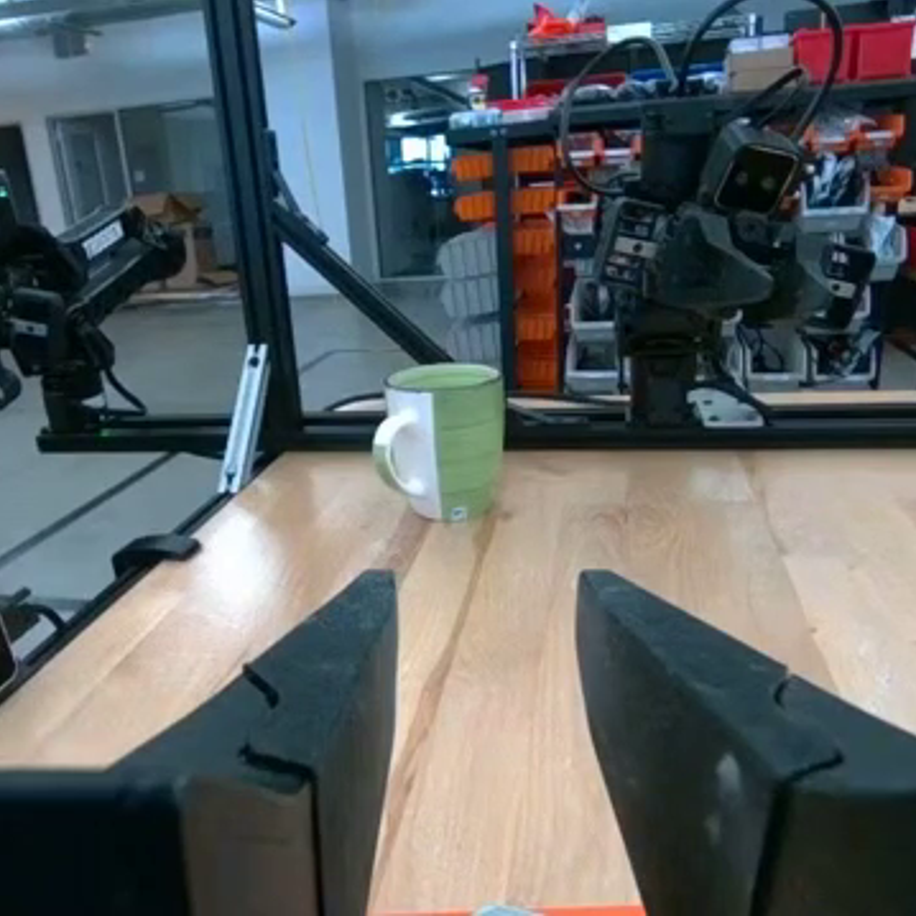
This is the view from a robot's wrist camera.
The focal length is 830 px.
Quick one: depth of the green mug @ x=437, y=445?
57.9 centimetres
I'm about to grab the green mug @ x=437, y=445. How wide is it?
9.4 centimetres
